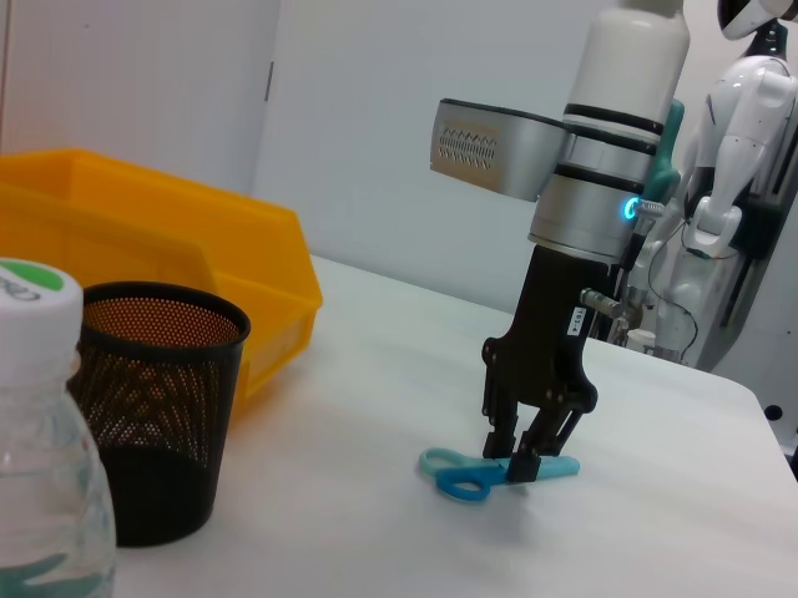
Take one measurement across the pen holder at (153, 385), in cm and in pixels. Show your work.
Physical size ≈ 12.9 cm
Opposite edges: (126, 546), (171, 286)
Apparent size = √((171 − 126)² + (546 − 286)²) = 264 px
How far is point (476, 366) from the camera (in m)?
0.670
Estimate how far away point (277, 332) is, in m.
0.488
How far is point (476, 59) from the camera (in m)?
0.809
